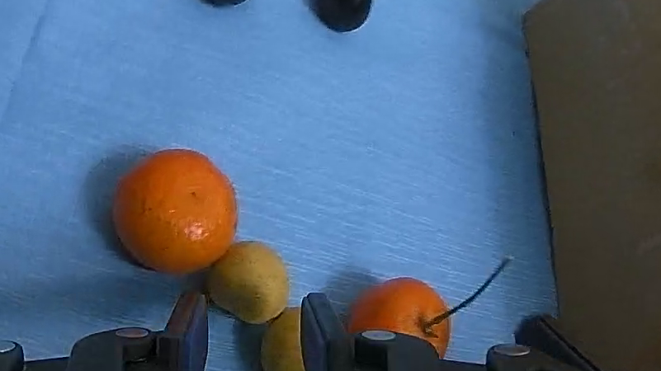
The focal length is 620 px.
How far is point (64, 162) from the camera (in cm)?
19.7
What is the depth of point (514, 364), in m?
0.09
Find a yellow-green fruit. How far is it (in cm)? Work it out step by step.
Pixel: (248, 283)
Edges: (222, 257), (280, 310)
Size in pixels = √((280 - 222)² + (310 - 257)²) = 79 px
Physical size ≈ 2.5 cm
Depth = focal length × physical size / size in pixels = 620 × 2.5 / 79 = 19.6 cm
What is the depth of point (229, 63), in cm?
24.5
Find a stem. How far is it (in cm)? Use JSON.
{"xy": [505, 260], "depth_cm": 27.3}
